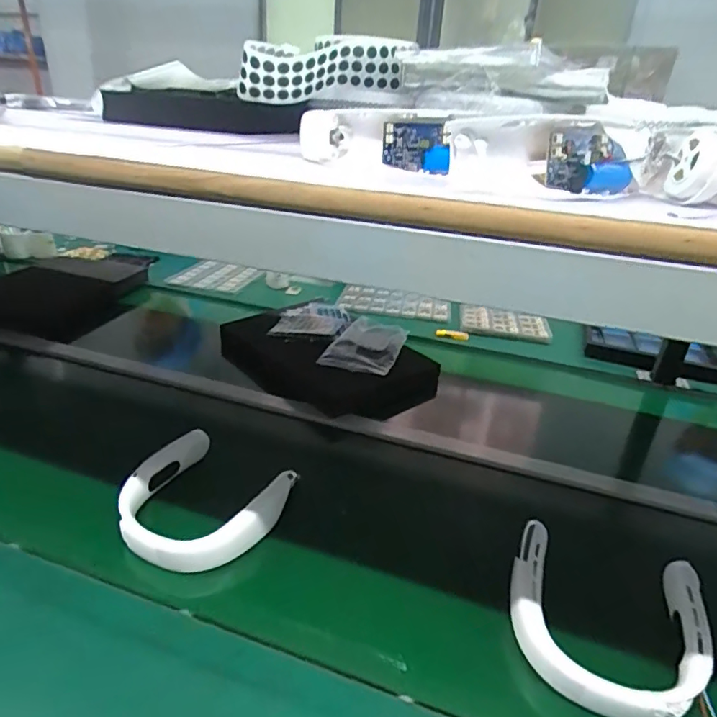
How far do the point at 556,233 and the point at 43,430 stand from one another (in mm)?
1991

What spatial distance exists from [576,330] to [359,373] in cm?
65.3

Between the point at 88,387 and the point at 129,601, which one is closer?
the point at 129,601

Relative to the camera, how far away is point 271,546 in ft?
2.158

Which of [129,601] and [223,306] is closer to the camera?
[129,601]

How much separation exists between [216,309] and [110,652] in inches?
43.01

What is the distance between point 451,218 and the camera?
0.968ft

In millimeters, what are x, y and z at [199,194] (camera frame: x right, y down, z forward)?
(-106, -109, 337)

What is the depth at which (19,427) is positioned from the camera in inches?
70.88

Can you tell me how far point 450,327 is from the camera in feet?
4.508

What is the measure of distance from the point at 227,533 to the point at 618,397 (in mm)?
1005

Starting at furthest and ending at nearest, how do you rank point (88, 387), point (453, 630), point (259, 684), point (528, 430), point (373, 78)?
point (88, 387), point (528, 430), point (373, 78), point (453, 630), point (259, 684)

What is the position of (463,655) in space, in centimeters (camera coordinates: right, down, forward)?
(11.2, 31.6, 53.8)

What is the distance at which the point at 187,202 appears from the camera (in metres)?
0.348

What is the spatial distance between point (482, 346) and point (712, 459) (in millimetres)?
1143

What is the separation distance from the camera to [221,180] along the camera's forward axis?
0.335 metres

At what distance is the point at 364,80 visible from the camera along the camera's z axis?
949 millimetres

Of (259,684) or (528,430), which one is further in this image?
(528,430)

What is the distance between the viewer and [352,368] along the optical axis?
1.017 meters

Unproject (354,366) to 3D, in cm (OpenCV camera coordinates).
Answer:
(-0.8, 1.7, 102.0)

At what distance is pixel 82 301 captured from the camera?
1.354 metres

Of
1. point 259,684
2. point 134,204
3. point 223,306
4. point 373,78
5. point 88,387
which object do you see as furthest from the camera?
point 88,387

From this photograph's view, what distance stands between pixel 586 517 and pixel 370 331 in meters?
0.791
